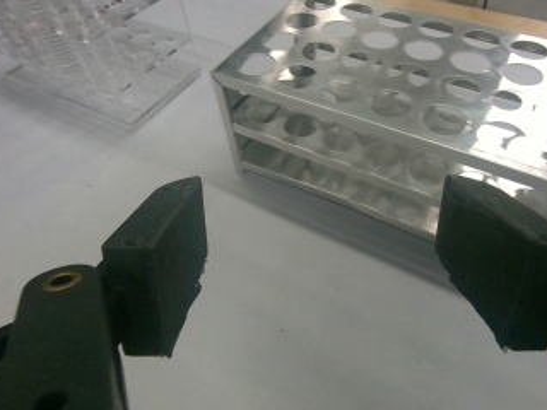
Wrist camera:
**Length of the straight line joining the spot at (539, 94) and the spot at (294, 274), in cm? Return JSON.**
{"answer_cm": 14.1}

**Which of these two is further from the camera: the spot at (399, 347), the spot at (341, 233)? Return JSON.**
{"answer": "spot at (341, 233)"}

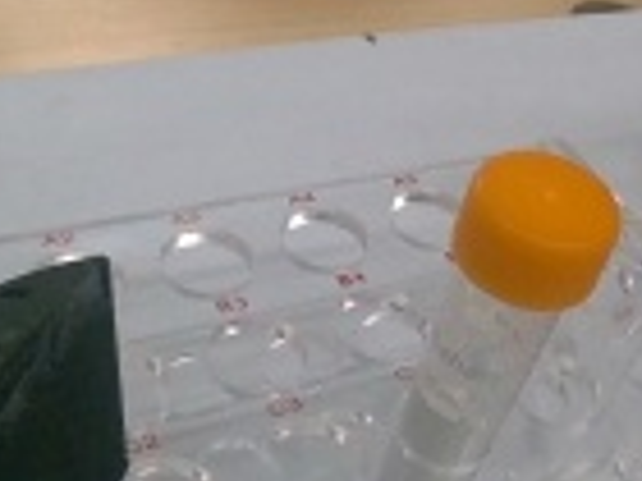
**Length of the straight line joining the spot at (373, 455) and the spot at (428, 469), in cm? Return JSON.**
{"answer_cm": 0.9}

